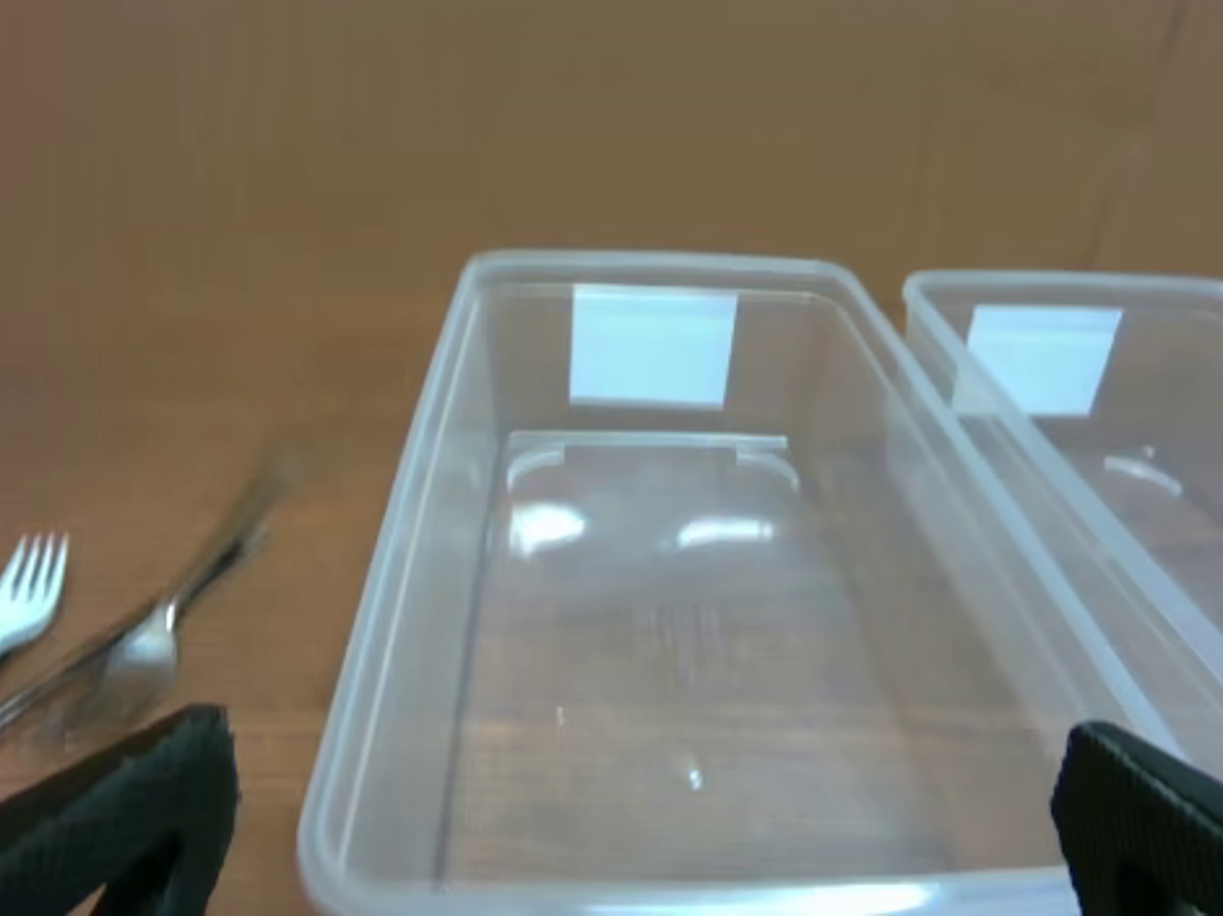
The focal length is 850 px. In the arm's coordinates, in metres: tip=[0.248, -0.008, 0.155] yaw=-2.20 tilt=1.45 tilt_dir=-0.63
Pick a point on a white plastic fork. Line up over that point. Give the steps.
White plastic fork: at (27, 618)
Where the gripper would land: below the picture
Gap right in the picture ~ -0.229 m
Gap up in the picture ~ 0.171 m
Picture right, in the arm's axes = (cos(yaw), sin(yaw)) = (cos(-2.20), sin(-2.20)) = (-0.589, -0.808)
Picture up, in the arm's axes = (-sin(yaw), cos(yaw)) = (0.808, -0.589)
Move = gap right * picture right + gap up * picture up = -0.229 * (-0.589, -0.808) + 0.171 * (0.808, -0.589) = (0.273, 0.084) m
Goal = tip + move = (0.248, -0.008) + (0.273, 0.084) = (0.521, 0.076) m
Length of the move = sqrt(0.273**2 + 0.084**2) = 0.286 m
Lined up to begin with (within 0.02 m)? 0.286 >= 0.02, so no
